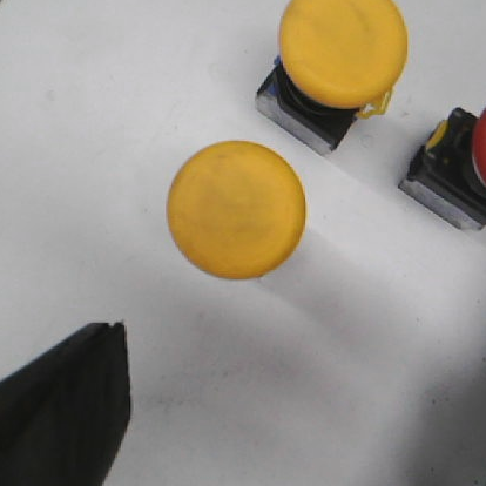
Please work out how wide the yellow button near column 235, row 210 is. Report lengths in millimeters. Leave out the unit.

37

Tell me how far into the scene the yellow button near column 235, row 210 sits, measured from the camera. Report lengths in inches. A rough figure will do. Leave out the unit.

6

